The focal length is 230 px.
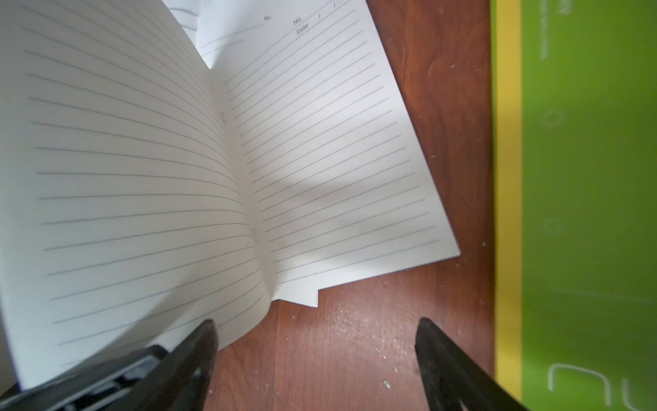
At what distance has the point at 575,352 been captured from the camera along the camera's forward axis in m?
0.104

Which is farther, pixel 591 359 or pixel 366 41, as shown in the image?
pixel 366 41

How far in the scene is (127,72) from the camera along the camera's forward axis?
0.370ft

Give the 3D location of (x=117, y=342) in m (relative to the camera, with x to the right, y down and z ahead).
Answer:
(-0.079, 0.052, 0.091)

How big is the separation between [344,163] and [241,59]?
130 mm

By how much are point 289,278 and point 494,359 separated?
13.0 cm

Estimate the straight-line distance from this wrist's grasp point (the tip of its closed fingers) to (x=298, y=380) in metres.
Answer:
0.108

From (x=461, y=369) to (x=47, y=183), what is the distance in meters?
0.151

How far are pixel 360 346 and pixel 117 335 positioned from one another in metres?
0.130

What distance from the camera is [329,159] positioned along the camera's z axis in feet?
0.538

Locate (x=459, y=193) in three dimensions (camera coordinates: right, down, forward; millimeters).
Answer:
(80, -5, 130)

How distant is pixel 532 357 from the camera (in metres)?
0.111

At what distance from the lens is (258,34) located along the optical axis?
0.193m

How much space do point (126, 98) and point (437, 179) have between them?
167mm

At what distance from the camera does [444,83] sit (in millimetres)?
135

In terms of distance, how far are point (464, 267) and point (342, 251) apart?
0.236ft

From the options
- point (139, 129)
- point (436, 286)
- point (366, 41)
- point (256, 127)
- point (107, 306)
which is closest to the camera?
point (107, 306)

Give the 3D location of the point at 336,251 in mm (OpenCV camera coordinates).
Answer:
(13, 32, 161)

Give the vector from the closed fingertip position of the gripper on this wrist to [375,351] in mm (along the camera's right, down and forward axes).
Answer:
(36, 39, 53)

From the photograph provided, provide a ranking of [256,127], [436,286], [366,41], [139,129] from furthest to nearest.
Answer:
[256,127]
[366,41]
[436,286]
[139,129]

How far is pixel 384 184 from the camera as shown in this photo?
14.8 cm

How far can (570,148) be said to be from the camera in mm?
104

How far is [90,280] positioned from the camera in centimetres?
8.8

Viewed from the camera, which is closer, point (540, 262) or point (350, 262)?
point (540, 262)

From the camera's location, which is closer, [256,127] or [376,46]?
[376,46]

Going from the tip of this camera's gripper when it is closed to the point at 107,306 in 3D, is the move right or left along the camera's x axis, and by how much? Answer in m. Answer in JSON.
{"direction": "left", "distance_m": 0.083}

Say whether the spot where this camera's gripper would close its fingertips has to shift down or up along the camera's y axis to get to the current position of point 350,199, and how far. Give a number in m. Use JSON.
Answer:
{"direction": "up", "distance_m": 0.053}
